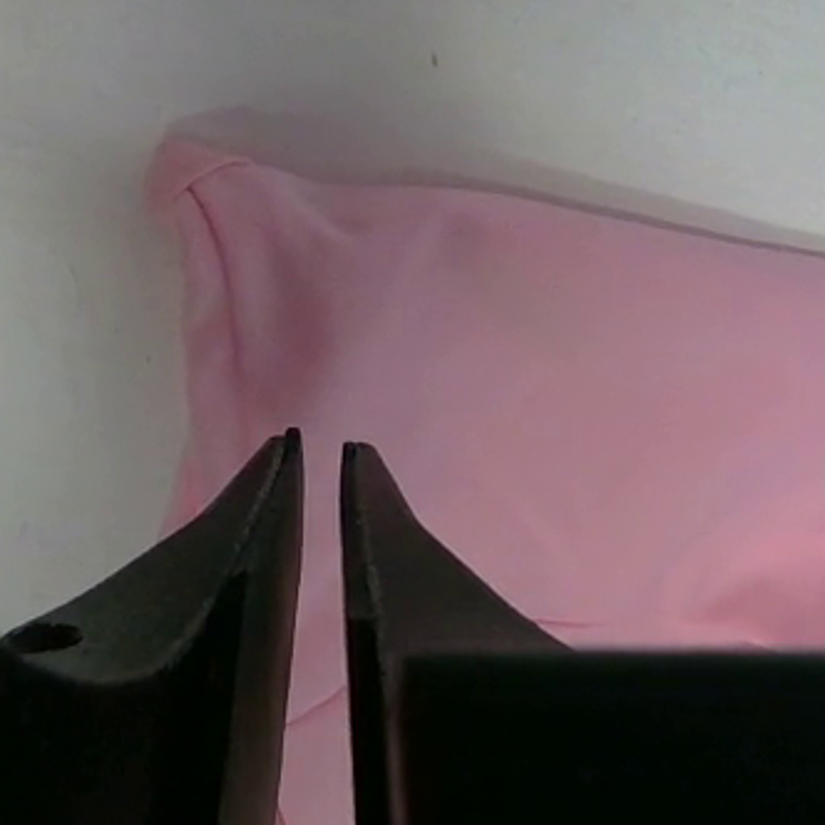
The lateral shift required before the jaws line up with the wrinkled pink cloth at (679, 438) is 8.8 cm right.
The axial distance from the jaws to the wrinkled pink cloth is 6.0 cm.
